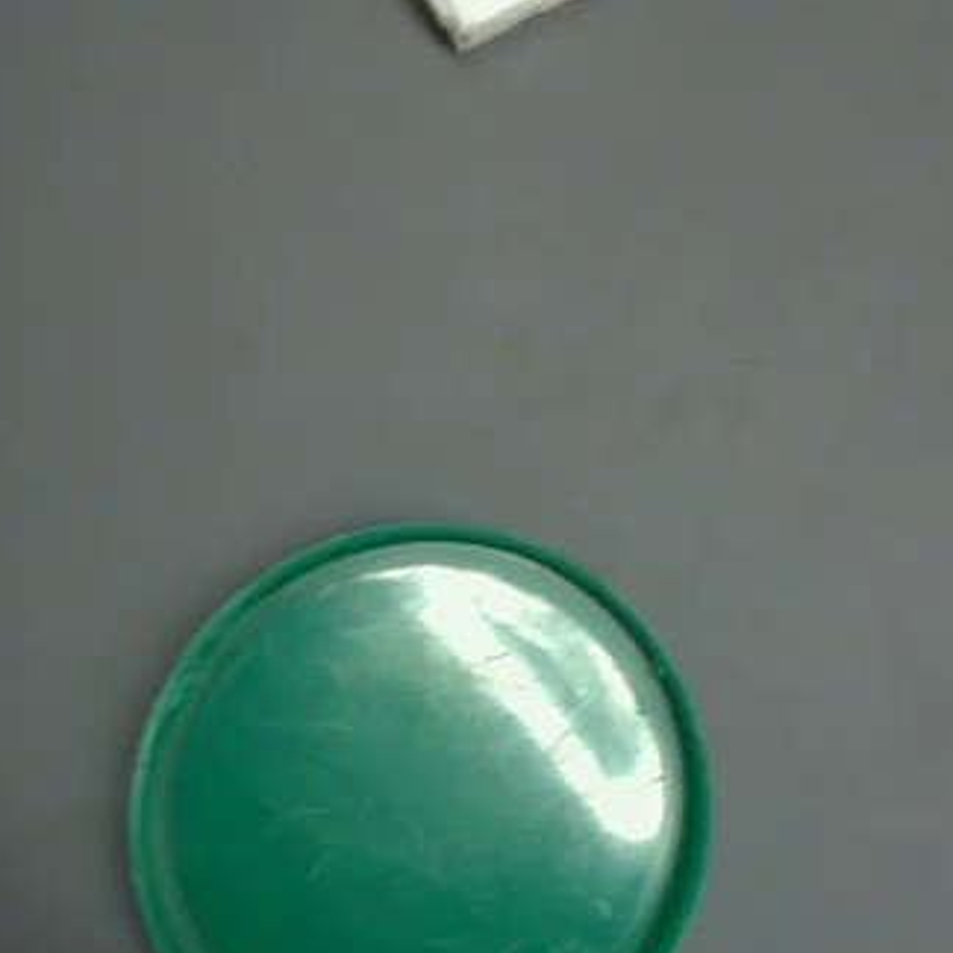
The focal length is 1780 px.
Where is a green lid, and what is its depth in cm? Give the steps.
Location: (419, 804)
Endpoints: (127, 814), (710, 814)
Size in pixels = 710 - 127 = 583 px
Real size ~ 8.9 cm
Distance from the camera = focal length * real size / size in pixels = 1780 * 8.9 / 583 = 27.2 cm
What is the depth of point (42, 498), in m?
0.275
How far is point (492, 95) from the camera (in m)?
0.282
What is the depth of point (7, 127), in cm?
27.5
